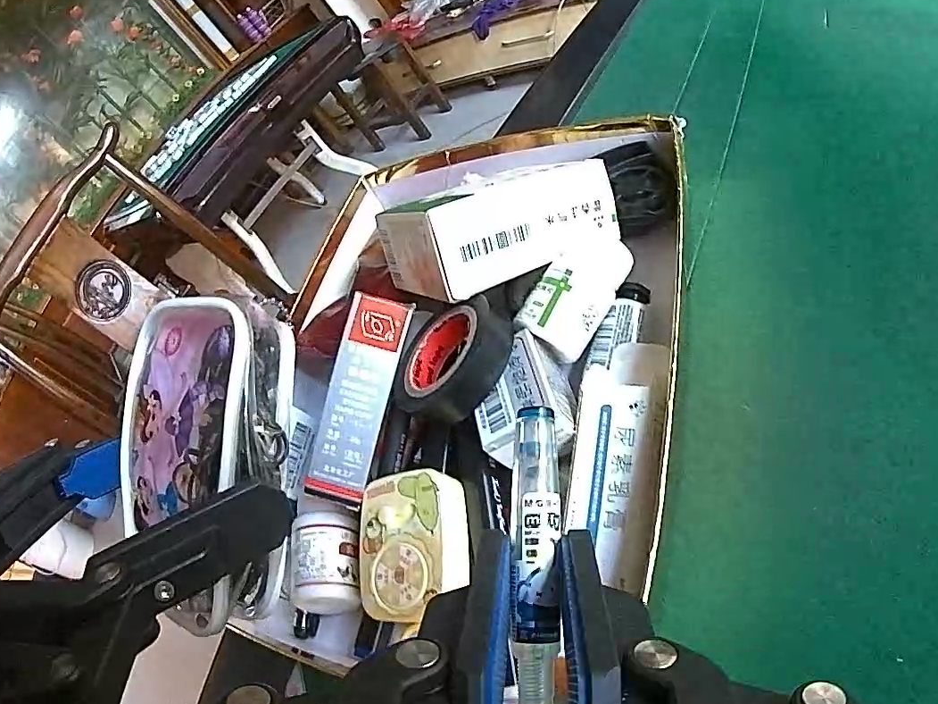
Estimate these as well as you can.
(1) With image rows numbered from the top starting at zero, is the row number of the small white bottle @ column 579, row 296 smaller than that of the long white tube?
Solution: yes
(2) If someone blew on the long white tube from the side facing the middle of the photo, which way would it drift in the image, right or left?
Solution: right
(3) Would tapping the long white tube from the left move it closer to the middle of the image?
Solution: no
